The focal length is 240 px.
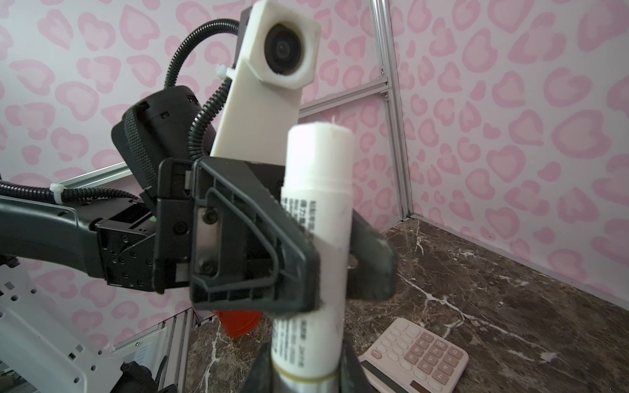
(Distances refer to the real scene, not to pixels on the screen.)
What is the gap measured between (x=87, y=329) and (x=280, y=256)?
79.7 cm

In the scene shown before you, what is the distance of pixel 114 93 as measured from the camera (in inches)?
19.87

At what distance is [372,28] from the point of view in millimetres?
682

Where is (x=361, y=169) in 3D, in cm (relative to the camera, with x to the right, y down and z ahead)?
(14.6, -7.8, 77.2)

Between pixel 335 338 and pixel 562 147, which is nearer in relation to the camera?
pixel 335 338

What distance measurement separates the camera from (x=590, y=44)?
0.37 meters

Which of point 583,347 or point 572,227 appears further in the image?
point 572,227

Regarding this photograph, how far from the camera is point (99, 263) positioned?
202 millimetres

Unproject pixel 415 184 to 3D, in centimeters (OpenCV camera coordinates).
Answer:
(31.5, -3.4, 78.4)

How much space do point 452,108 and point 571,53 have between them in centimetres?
21.0

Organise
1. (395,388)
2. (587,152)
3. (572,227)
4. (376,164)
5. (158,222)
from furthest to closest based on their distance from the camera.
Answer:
(376,164) > (572,227) > (587,152) > (395,388) > (158,222)

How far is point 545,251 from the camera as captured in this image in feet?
1.68

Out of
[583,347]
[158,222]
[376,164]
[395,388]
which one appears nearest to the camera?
[158,222]

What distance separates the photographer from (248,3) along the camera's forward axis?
1.855 ft

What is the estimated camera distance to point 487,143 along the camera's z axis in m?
0.54

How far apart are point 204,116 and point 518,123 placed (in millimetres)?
565

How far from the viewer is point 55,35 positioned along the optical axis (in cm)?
45.0

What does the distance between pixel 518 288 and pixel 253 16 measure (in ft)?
1.96

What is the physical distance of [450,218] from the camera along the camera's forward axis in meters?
0.71

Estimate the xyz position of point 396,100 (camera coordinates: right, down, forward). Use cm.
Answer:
(23.6, -26.0, 71.9)

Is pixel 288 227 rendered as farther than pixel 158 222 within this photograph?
No

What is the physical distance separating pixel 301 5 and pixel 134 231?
24.97 inches

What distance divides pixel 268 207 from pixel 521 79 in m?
0.57
